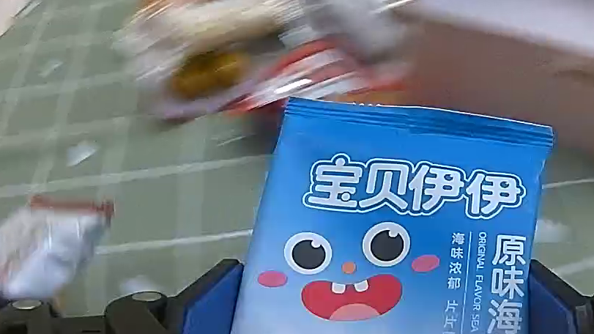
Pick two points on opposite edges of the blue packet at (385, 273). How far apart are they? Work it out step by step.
Actual size ~ 6.3 cm
Edges: (248, 259), (526, 288)
Size in the image = sqrt((526 - 248)**2 + (288 - 259)**2) = 280 px
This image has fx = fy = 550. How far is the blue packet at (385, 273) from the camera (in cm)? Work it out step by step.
Depth = focal length * actual size / size in the image = 550 * 6.3 / 280 = 12.4 cm
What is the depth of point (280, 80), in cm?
31.6
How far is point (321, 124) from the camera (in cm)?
13.8
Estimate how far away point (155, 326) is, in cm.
7.8
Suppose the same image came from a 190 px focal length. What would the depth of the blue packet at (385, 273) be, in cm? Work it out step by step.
Depth = focal length * actual size / size in the image = 190 * 6.3 / 280 = 4.3 cm
